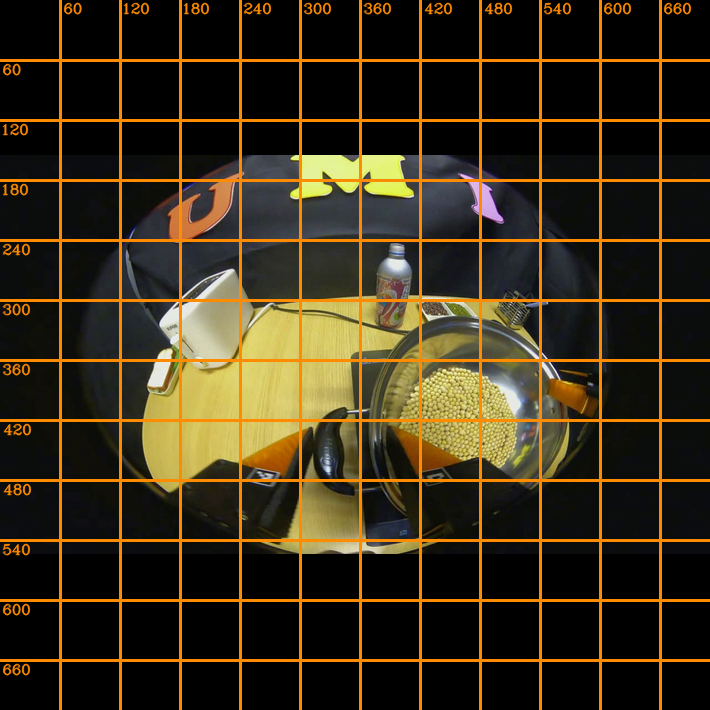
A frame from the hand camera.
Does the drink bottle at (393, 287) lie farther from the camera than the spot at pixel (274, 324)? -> no
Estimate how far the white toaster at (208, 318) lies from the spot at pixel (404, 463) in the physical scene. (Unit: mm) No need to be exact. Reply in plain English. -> That's roughly 364 mm.
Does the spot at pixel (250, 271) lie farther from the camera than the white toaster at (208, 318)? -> yes
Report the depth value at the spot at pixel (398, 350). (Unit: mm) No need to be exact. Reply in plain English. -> Maybe 154 mm.
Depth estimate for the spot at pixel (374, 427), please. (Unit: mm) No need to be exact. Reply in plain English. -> Somewhere near 119 mm.
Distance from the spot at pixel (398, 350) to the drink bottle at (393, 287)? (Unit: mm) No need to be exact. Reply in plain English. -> It comes to 186 mm.
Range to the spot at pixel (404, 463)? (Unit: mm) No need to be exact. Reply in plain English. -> 89 mm.
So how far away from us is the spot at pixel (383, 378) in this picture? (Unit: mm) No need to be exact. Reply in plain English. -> I'd say 140 mm.
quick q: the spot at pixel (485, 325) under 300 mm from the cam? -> yes
